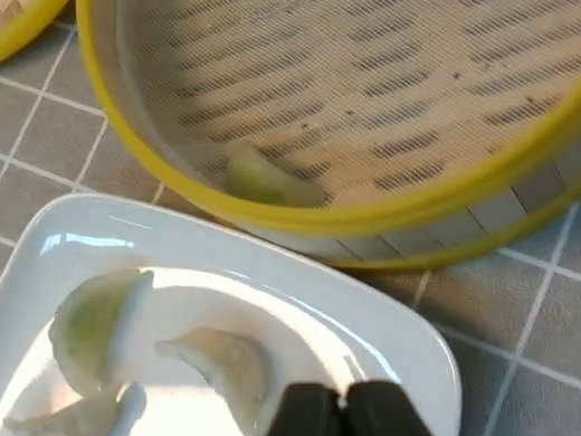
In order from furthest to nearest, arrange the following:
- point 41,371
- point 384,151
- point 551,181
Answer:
point 41,371 → point 384,151 → point 551,181

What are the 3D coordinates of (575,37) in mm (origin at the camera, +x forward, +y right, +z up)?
(405, 115, 73)

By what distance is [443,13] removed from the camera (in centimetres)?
43.5

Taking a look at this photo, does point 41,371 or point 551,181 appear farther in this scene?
point 41,371

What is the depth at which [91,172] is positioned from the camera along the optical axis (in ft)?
1.70

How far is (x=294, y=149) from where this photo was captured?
1.458 ft

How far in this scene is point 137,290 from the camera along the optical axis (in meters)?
0.48

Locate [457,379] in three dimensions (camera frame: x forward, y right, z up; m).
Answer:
(0.384, 0.063, -0.061)

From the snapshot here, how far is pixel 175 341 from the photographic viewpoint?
1.442ft

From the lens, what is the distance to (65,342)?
0.46 m

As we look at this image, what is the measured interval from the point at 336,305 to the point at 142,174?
0.14 m

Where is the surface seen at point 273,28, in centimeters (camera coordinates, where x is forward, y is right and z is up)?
(46.8, -0.8, 8.8)

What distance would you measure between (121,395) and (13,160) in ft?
0.50

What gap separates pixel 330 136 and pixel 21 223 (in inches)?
7.19

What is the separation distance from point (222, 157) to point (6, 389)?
158 millimetres

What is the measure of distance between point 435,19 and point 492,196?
0.332 ft

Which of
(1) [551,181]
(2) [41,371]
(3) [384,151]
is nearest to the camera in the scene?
(1) [551,181]

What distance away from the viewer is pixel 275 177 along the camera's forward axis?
425mm

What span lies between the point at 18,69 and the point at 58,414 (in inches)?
8.13

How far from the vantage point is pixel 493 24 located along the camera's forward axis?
424 mm

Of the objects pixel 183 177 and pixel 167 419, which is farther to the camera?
pixel 167 419

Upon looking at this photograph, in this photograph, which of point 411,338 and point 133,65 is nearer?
point 411,338

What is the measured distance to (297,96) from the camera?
45.1cm
